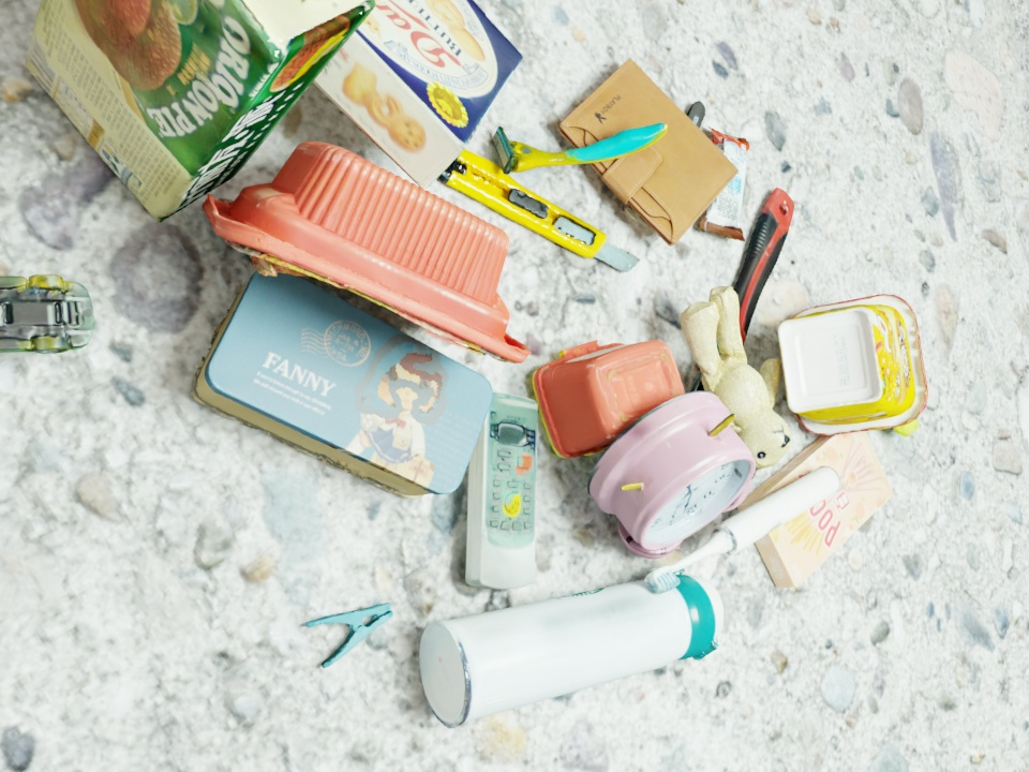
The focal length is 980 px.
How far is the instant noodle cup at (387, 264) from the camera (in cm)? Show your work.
Opposite edges: (203, 204), (509, 316)
True span parallel to the image plane ≈ 19.3 cm
Span in the image = √((509 - 203)² + (316 - 204)²) = 326 px
Distance from the camera = focal length × true span / span in the image = 980 × 19.3 / 326 = 58.0 cm
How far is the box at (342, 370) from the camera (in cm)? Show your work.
Opposite edges: (216, 328), (475, 446)
True span parallel to the image plane ≈ 17.7 cm
Span in the image = √((475 - 216)² + (446 - 328)²) = 285 px
Distance from the camera = focal length × true span / span in the image = 980 × 17.7 / 285 = 60.9 cm
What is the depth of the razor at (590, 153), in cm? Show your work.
Opposite edges: (493, 138), (665, 133)
True span parallel to the image plane ≈ 12.9 cm
Span in the image = √((665 - 493)² + (138 - 133)²) = 172 px
Distance from the camera = focal length × true span / span in the image = 980 × 12.9 / 172 = 73.5 cm
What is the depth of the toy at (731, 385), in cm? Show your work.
Opposite edges: (695, 303), (787, 452)
True span parallel to the image plane ≈ 13.9 cm
Span in the image = √((787 - 695)² + (452 - 303)²) = 175 px
Distance from the camera = focal length × true span / span in the image = 980 × 13.9 / 175 = 77.8 cm
